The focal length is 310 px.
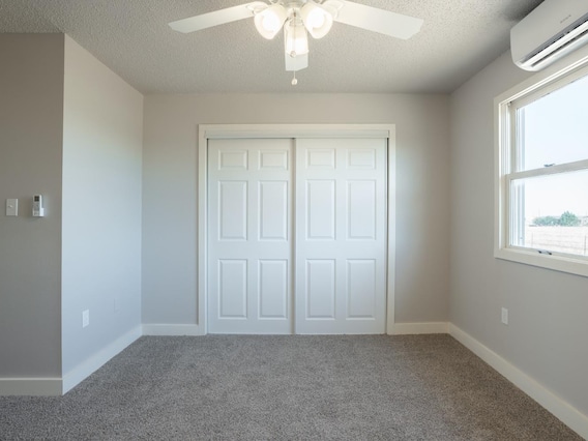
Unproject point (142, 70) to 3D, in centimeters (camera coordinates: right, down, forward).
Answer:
(-126, -124, 255)

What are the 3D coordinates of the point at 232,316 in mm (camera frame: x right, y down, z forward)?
(-616, 958, 3074)

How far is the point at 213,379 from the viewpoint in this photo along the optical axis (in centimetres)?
221

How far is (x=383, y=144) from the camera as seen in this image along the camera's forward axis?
3.04 metres

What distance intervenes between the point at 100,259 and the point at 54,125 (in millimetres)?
1014

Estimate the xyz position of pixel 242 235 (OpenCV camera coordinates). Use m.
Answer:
(-0.51, 0.15, 3.08)

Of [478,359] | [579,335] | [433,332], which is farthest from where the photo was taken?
[433,332]

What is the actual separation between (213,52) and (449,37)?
1646mm

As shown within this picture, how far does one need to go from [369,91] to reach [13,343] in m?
3.40

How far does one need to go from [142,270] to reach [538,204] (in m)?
3.35

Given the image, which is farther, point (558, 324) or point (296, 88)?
point (296, 88)

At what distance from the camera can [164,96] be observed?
120 inches

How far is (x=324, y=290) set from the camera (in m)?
3.06

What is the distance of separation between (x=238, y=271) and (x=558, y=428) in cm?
253

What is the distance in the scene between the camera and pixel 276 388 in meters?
2.09

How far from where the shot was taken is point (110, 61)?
7.91 ft

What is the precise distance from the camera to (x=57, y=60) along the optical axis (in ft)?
6.71

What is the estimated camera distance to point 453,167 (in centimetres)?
294

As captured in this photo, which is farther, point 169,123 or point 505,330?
point 169,123

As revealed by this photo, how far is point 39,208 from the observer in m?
2.00

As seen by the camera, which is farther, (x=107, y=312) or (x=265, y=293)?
(x=265, y=293)

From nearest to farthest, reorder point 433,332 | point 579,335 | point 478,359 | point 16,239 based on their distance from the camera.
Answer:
point 579,335 → point 16,239 → point 478,359 → point 433,332

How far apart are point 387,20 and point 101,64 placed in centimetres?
224
